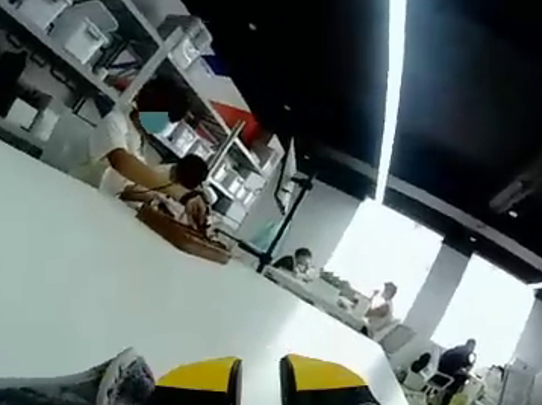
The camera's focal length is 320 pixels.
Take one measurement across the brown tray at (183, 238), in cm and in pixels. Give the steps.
Physical size: about 37.7 cm
Edges: (138, 213), (228, 261)
Size in the image = sqrt((228 - 138)^2 + (261 - 213)^2) = 102 px
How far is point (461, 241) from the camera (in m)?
4.997
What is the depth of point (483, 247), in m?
4.769
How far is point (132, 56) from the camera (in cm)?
258.9
